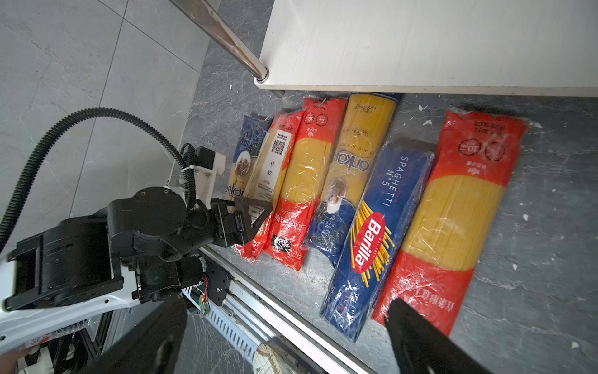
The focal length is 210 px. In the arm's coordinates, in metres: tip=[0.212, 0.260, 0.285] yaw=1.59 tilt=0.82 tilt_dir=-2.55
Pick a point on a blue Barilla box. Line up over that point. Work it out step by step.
Blue Barilla box: at (372, 233)
Going straight down, the gripper lands at: (368, 255)
Gap right in the picture: about 0.009 m
Gap up in the picture: about 0.028 m
Picture right, in the arm's axes = (cos(yaw), sin(yaw)) = (cos(1.59), sin(1.59)) = (-0.019, 1.000)
Picture up, in the arm's axes = (-sin(yaw), cos(yaw)) = (-1.000, -0.019)
Move = gap right * picture right + gap up * picture up = 0.009 * (-0.019, 1.000) + 0.028 * (-1.000, -0.019) = (-0.028, 0.008) m
New position = tip + move = (0.212, 0.260) + (-0.028, 0.008) = (0.184, 0.268) m
Length of the move = sqrt((-0.028)^2 + 0.008^2) = 0.029 m
Already lined up (within 0.02 m)? 0.029 >= 0.02, so no
